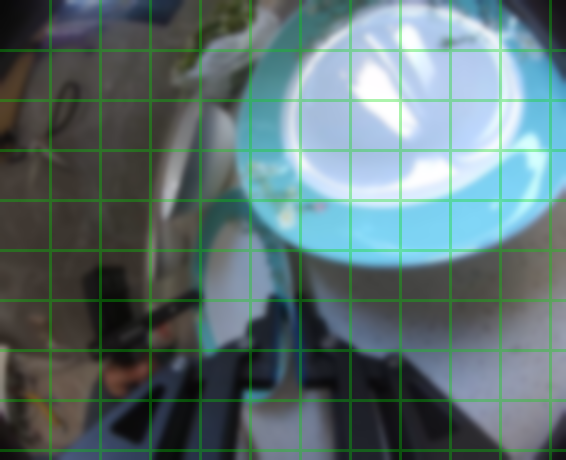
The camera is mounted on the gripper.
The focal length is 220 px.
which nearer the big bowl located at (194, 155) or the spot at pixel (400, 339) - The spot at pixel (400, 339).
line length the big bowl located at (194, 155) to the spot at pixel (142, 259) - 17 inches.
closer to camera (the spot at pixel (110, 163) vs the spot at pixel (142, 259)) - The spot at pixel (110, 163).
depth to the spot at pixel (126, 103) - 10 inches.
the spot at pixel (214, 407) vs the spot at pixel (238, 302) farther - The spot at pixel (238, 302).
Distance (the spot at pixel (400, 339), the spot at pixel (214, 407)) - 3 inches.
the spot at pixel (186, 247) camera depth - 14 inches.
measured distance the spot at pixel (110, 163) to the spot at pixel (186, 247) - 10 inches.
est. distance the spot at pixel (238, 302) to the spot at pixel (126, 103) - 17 inches.
